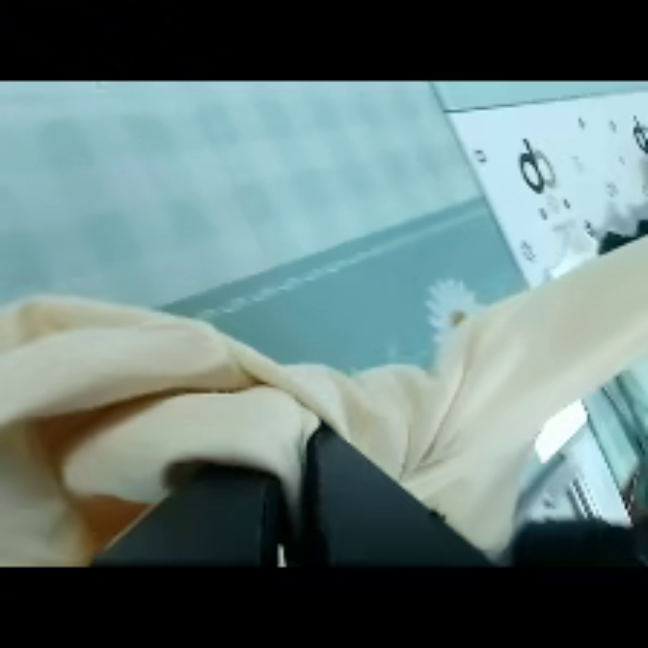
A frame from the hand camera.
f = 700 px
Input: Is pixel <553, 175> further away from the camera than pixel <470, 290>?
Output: Yep.
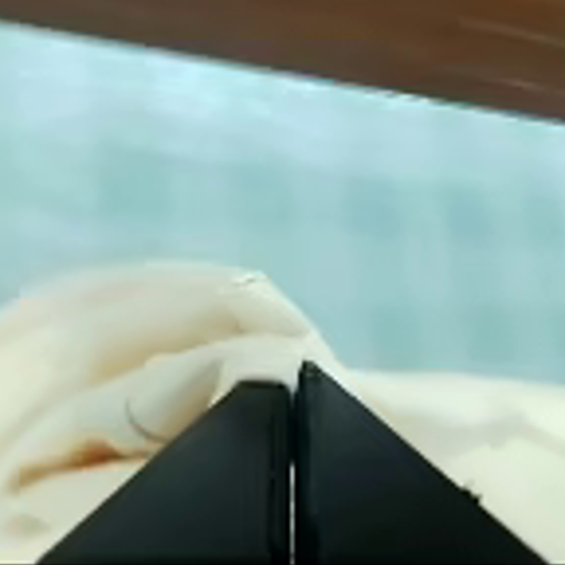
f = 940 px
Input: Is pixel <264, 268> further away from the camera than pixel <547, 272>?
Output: Nope.
